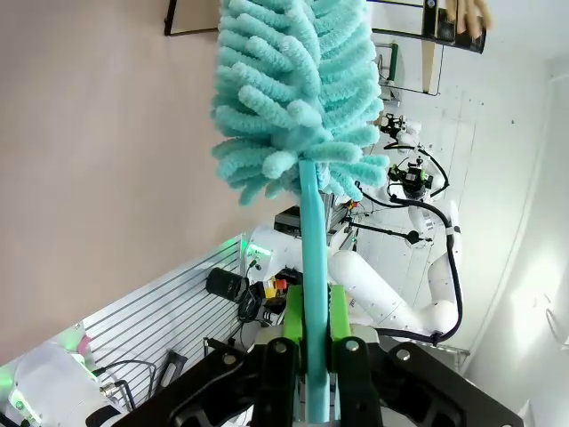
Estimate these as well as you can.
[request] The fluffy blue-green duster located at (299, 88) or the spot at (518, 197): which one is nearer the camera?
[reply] The fluffy blue-green duster located at (299, 88).
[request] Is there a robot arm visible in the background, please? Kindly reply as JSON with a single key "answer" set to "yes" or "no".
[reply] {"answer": "yes"}
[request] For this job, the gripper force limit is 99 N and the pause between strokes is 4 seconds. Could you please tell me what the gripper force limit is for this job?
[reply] It is 99 N.
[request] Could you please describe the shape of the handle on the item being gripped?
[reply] The handle is long, narrow and straight.
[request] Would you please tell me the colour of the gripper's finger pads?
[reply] The gripper's finger pads are bright green.
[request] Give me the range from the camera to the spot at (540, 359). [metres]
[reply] 1.78 m.
